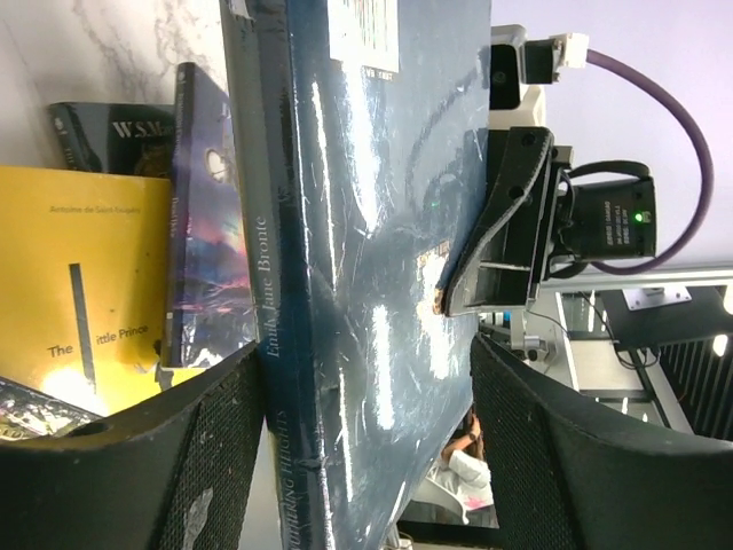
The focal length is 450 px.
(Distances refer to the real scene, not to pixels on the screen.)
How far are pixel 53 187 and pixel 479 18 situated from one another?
23.8cm

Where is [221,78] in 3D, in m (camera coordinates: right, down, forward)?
(-0.153, -0.201, 0.453)

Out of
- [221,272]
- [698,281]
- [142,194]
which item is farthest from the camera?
[698,281]

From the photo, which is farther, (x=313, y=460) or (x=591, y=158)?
(x=591, y=158)

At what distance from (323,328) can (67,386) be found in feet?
0.689

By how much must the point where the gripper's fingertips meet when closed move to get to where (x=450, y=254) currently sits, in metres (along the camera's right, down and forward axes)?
(0.036, -0.028, 0.049)

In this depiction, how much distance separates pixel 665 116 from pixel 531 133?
1.966 ft

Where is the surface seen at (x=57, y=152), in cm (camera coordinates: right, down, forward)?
(-19.5, -7.7, 27.5)

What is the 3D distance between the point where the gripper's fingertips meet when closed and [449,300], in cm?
5.7

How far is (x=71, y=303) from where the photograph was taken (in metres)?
0.251

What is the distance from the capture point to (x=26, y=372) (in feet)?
0.744

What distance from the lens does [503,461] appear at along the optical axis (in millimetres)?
97

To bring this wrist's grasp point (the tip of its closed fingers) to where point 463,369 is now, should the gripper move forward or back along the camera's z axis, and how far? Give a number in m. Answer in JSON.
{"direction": "forward", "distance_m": 0.085}

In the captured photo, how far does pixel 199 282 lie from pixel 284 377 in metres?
0.210

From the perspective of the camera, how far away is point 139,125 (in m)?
0.316

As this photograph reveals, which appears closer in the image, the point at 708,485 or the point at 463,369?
the point at 708,485

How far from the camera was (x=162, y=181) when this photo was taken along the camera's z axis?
308 mm

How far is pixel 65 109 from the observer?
269 mm

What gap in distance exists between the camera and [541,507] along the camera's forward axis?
0.245 feet

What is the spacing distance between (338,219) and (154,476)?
0.070m

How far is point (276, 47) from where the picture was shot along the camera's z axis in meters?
0.094

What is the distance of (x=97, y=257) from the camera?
0.874 feet

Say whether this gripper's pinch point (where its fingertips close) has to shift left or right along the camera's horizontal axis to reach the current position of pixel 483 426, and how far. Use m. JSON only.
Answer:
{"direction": "right", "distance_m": 0.030}

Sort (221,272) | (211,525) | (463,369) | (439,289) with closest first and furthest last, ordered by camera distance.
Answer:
(211,525), (439,289), (463,369), (221,272)

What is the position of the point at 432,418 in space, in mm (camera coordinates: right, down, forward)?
(27, 63, 200)

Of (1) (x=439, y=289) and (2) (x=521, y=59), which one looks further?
(2) (x=521, y=59)

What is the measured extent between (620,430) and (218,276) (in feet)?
0.969
